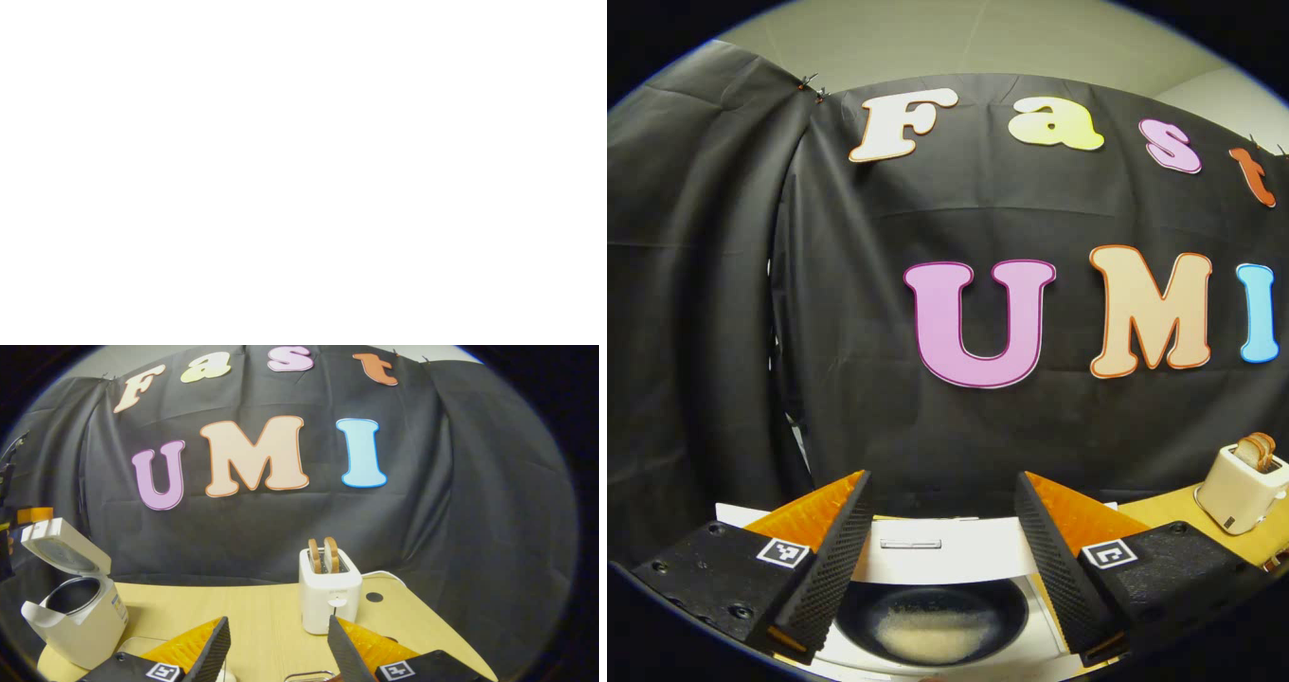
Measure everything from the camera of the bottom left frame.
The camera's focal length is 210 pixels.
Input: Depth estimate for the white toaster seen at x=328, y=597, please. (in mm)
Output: Looking through the camera, the white toaster seen at x=328, y=597 is about 356 mm away.
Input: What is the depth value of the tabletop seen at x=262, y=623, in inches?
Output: In camera coordinates, the tabletop seen at x=262, y=623 has a depth of 16.7 in.
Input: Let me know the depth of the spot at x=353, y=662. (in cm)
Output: Relative to the camera, the spot at x=353, y=662 sits at a depth of 7.3 cm.
